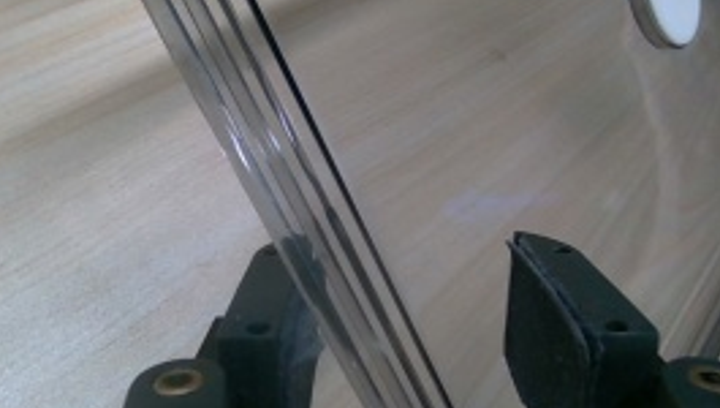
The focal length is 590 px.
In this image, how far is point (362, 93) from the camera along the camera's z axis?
172 mm

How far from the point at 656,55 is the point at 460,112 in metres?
0.116

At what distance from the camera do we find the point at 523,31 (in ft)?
0.704

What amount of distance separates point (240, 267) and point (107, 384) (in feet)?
0.123

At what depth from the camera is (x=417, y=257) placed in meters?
0.150

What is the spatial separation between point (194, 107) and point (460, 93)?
8.3cm

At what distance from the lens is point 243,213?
0.464ft

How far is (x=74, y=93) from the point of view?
139mm

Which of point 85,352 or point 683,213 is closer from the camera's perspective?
point 85,352

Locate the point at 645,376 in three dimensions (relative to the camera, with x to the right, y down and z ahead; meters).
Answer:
(0.034, 0.021, 0.069)

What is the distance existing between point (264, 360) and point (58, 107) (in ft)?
0.320

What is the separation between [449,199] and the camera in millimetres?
166

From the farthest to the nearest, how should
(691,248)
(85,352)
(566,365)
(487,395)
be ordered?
(691,248)
(487,395)
(85,352)
(566,365)

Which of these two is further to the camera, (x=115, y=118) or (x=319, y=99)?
(x=319, y=99)

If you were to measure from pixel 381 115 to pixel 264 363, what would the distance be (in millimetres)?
113

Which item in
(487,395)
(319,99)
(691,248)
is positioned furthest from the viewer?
(691,248)

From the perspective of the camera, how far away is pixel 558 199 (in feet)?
0.607

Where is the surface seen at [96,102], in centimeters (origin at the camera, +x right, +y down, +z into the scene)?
(-6.2, -2.4, 14.0)

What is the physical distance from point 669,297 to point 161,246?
0.156 meters

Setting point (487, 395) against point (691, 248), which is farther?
point (691, 248)

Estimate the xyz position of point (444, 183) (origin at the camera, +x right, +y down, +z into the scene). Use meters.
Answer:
(0.024, -0.006, 0.168)

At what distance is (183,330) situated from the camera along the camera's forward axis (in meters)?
0.123

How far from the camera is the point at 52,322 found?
4.51 inches
